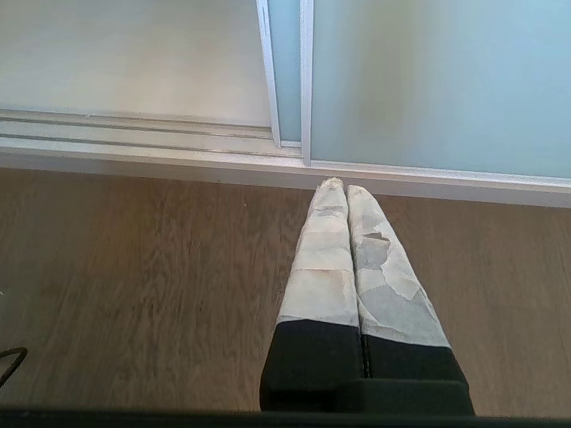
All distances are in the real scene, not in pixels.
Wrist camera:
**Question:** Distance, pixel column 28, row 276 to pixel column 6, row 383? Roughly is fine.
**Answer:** 19 centimetres

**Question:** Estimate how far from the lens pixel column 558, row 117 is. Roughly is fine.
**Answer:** 56 centimetres

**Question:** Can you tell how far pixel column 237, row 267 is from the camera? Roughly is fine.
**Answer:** 74 centimetres

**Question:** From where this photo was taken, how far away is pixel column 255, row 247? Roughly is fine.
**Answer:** 75 centimetres

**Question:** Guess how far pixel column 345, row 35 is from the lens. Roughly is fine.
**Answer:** 48 centimetres

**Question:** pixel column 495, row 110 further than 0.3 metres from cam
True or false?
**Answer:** True

